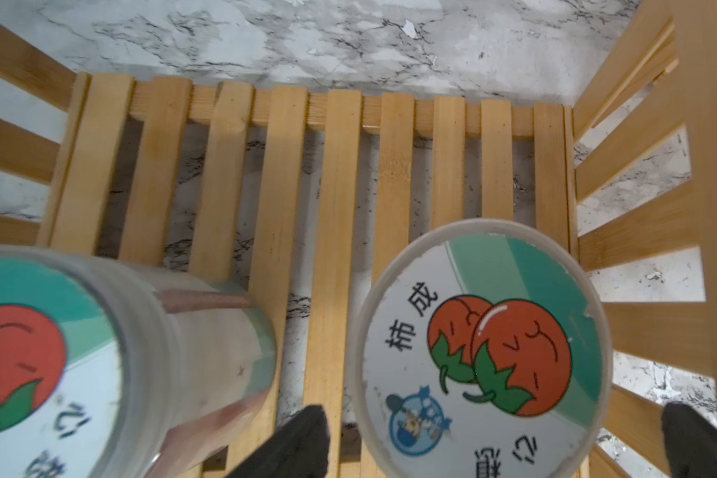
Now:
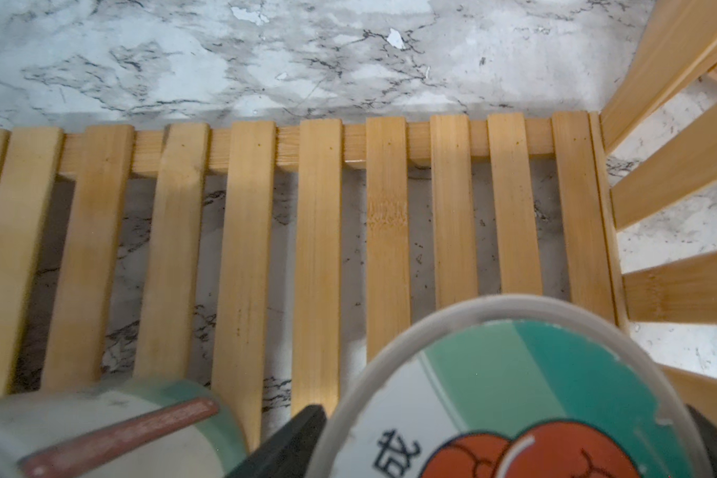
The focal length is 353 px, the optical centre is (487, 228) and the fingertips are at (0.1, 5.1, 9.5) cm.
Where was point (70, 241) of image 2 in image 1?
[139, 168]
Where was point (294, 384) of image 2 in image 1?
[313, 298]
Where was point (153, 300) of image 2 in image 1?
[204, 220]
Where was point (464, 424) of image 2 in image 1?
[466, 289]
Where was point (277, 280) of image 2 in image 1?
[301, 217]
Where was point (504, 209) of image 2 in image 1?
[489, 178]
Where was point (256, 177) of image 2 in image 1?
[290, 132]
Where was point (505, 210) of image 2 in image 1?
[489, 179]
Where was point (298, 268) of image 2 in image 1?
[321, 207]
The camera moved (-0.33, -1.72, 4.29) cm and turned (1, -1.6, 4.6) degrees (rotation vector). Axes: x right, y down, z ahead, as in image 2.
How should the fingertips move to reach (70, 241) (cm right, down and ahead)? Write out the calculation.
Match in image 1: (139, 168)
Lens distortion: small
Corrected for the turn = (139, 168) rotated by (-1, 1.6, -4.6) degrees = (155, 203)
Parallax in x = 155 - 70 = 85 px
Pixels from centre = 155 - 487 = -332 px
Depth = (focal length · move right - pixels from centre · move ahead) / parallax = (353 · (-0.33) - (-332) · 4.29) / 85 = (-116.49 - (-1424.28)) / 85 = 1307.79 / 85 = 15.4 cm
Right of the camera = (x - centre x) · depth / focal length = (70 - 487) · 15.4 / 353 = -18.2 cm
Down from the camera = (y - centre y) · depth / focal length = (241 - 228) · 15.4 / 353 = 0.6 cm
From the fingertips = (right, down, depth) - fingertips = (-18.2, 0.6, 15.4) - (0.1, 5.1, 9.5) = (-18.3, -4.5, 5.9) cm
If I closed now, would that point be between the fingertips? no
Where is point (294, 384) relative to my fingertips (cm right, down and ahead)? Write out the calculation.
Match in image 1: (313, 298)
Lens distortion: small
Corrected for the turn = (313, 298) rotated by (-1, 1.6, -4.6) degrees = (331, 317)
Parallax in y = 317 - 384 = -67 px
Pixels from centre = 317 - 228 = 89 px
Depth = (focal length · move down - pixels from centre · move ahead) / parallax = (353 · (-1.72) - 89 · 4.29) / (-67) = (-607.16 - 381.81) / (-67) = -988.97 / (-67) = 14.8 cm
Right of the camera ≈ -8.1 cm
Down from the camera ≈ 6.1 cm
From the fingertips = (right, down, depth) - fingertips = (-8.1, 6.1, 14.8) - (0.1, 5.1, 9.5) = (-8.2, 1.0, 5.3) cm
If I closed now, would that point be between the fingertips? no
